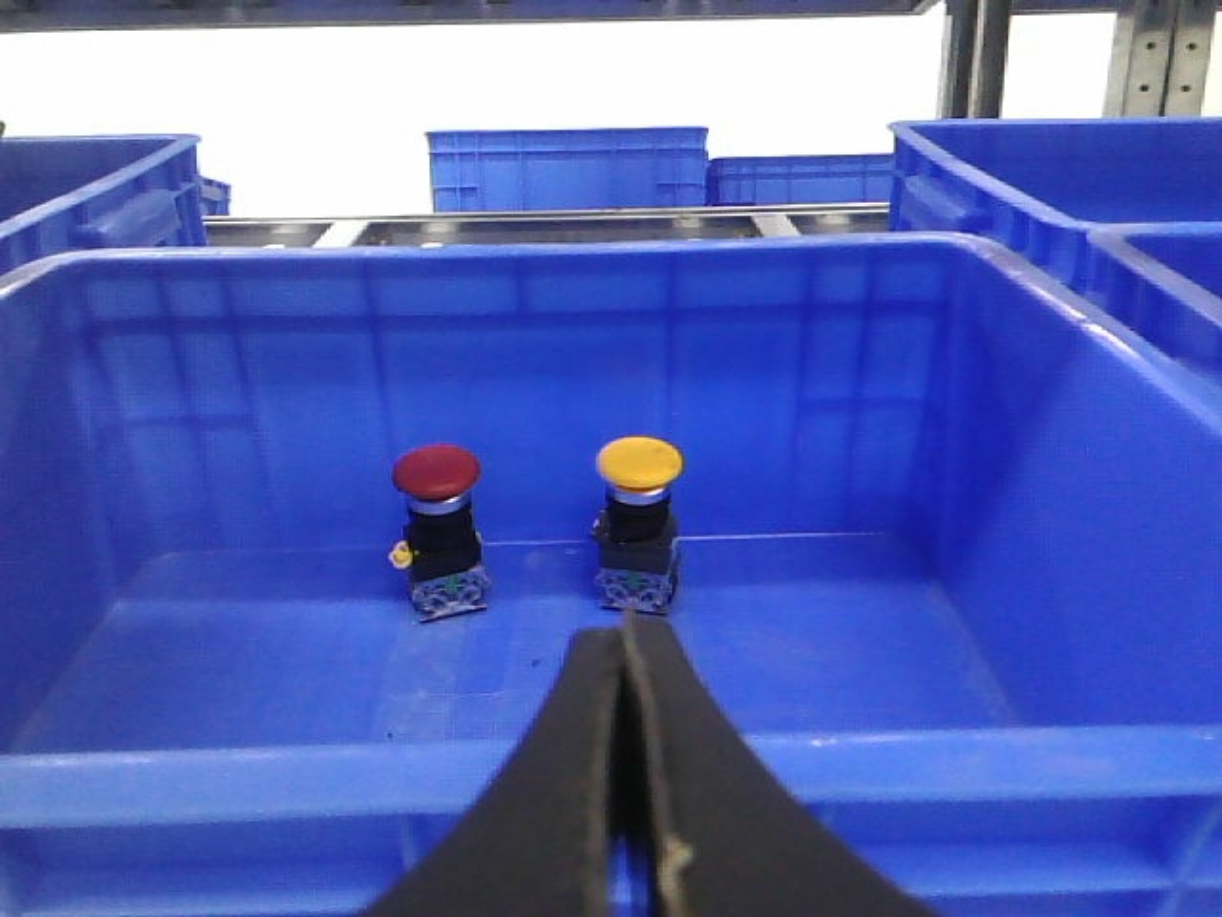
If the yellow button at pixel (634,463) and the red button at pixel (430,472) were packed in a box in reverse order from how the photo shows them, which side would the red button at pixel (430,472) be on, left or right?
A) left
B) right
B
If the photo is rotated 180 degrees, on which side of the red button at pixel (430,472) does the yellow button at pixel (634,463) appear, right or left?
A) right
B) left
B
